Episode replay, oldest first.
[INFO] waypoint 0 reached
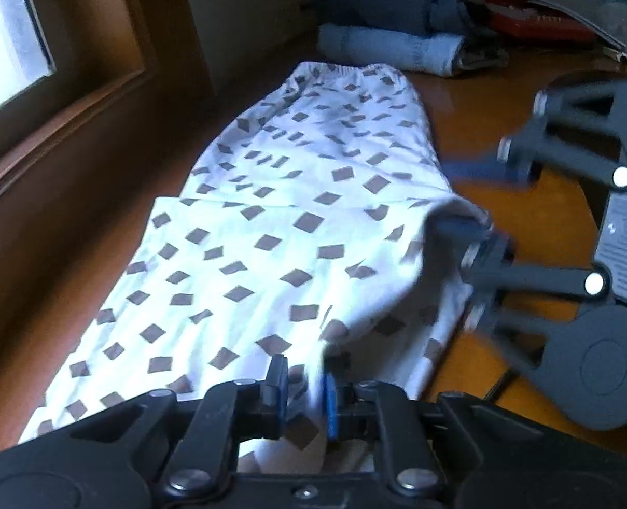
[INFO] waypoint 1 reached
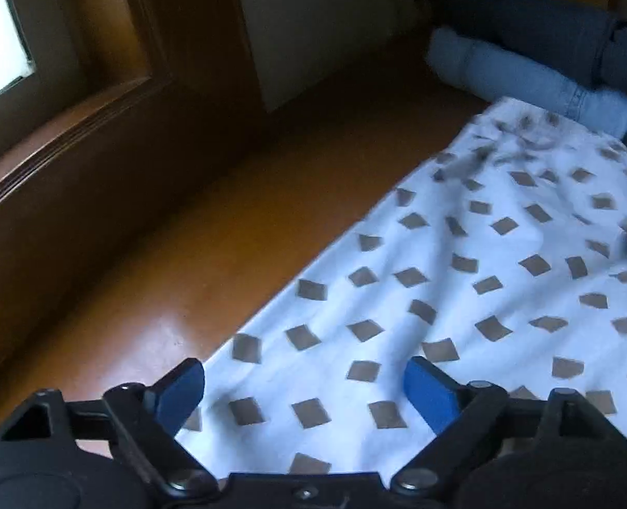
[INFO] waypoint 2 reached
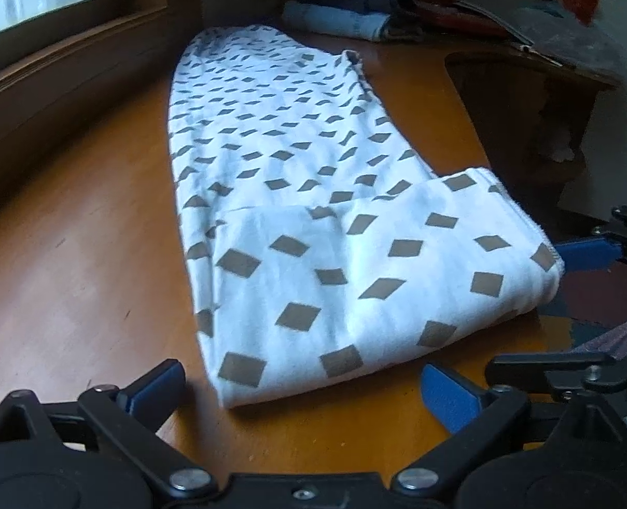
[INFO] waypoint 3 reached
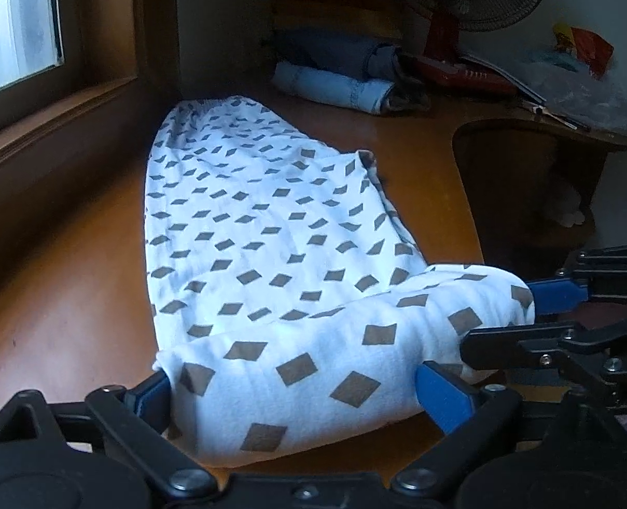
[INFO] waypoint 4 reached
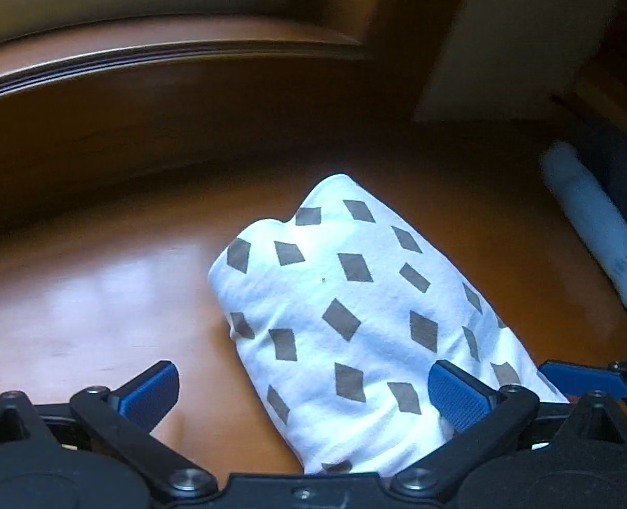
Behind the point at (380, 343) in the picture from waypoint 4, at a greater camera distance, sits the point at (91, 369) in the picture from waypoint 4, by 23 millimeters.
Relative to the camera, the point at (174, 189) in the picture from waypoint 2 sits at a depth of 250 millimeters.
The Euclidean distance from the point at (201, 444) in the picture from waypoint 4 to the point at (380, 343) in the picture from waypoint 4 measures 90 millimeters.
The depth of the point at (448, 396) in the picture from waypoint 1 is 107 millimeters.
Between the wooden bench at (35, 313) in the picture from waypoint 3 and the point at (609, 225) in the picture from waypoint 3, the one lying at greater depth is the point at (609, 225) in the picture from waypoint 3.
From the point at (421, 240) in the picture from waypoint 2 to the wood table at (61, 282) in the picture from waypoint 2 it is 190 millimeters.
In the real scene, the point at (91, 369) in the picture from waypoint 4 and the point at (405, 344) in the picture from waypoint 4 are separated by 148 millimeters, point to point.
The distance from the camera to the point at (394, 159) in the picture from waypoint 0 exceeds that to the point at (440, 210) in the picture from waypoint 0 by 95 millimeters.
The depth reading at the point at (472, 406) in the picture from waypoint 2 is 97 millimeters.
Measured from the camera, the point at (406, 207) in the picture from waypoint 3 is 355 millimeters away.
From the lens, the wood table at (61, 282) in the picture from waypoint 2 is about 181 millimeters away.
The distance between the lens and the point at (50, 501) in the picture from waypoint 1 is 38 millimeters.
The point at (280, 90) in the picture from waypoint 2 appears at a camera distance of 370 millimeters.
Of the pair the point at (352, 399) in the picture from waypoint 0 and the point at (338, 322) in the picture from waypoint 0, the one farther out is the point at (338, 322) in the picture from waypoint 0.
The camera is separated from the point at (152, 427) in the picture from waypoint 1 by 68 millimeters.
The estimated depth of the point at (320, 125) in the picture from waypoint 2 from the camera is 300 millimeters.
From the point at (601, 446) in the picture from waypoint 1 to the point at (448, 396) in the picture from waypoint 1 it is 57 millimeters.
